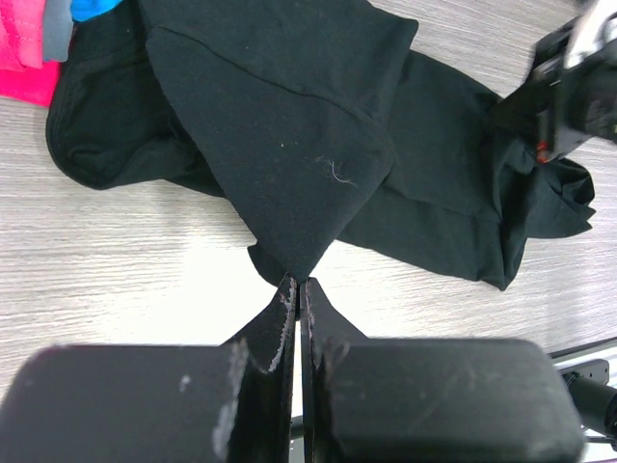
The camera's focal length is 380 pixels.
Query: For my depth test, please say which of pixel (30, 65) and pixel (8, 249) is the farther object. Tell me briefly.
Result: Pixel (8, 249), by depth.
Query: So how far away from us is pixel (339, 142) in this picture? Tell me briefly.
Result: Looks like 0.313 metres.
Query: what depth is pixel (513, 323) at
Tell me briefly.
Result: Maybe 0.489 metres.
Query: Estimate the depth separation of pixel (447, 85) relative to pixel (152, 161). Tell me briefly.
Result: Just about 0.133 metres.
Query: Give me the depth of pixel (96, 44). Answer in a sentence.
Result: Pixel (96, 44) sits about 0.263 metres away.
